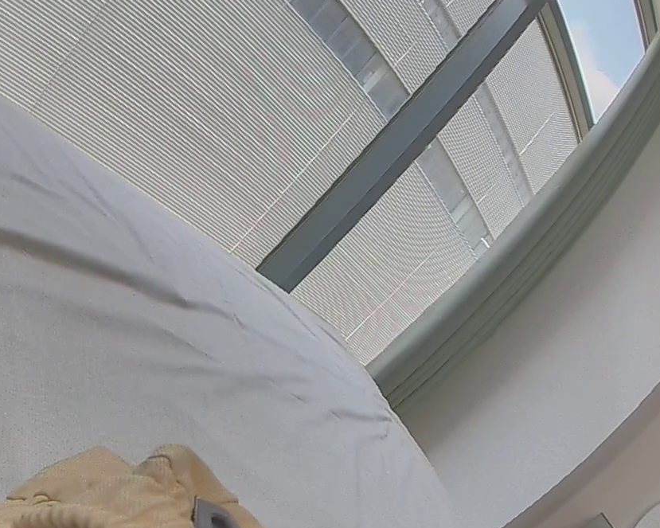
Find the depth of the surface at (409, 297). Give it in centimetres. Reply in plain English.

The surface at (409, 297) lies at roughly 194.1 centimetres from the camera.

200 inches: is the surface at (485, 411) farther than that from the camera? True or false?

false

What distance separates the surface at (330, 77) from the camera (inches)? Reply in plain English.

From the lens, the surface at (330, 77) is about 53.7 inches away.

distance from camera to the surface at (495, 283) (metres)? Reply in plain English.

From the viewpoint of this photo, the surface at (495, 283) is 1.968 metres away.

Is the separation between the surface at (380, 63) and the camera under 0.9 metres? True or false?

false

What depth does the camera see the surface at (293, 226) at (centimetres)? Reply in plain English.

The camera is separated from the surface at (293, 226) by 158.6 centimetres.

